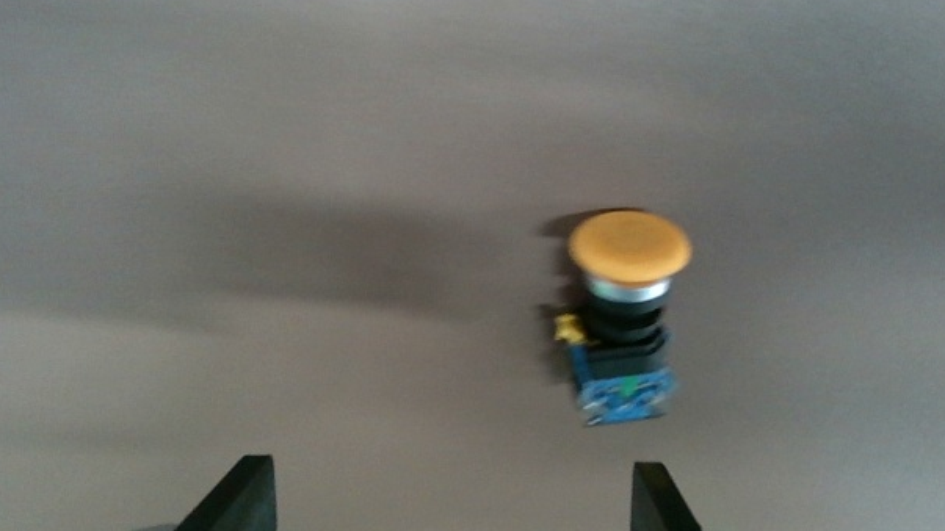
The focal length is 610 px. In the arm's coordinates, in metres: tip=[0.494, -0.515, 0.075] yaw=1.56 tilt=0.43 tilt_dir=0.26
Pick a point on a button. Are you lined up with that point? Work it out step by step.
Button: pixel (626, 314)
Spot straight below the gripper: (438, 323)
Offset right in the picture ~ 0.064 m
Offset up in the picture ~ 0.017 m
Picture right, in the arm's axes = (cos(yaw), sin(yaw)) = (cos(1.56), sin(1.56)) = (0.011, 1.000)
Picture up, in the arm's axes = (-sin(yaw), cos(yaw)) = (-1.000, 0.011)
Move = offset right * picture right + offset up * picture up = 0.064 * (0.011, 1.000) + 0.017 * (-1.000, 0.011) = (-0.016, 0.064) m
Goal = tip + move = (0.494, -0.515) + (-0.016, 0.064) = (0.478, -0.451) m
Distance to move = sqrt((-0.016)**2 + 0.064**2) = 0.066 m
Lined up (within 0.02 m)? 0.066 >= 0.02, so no
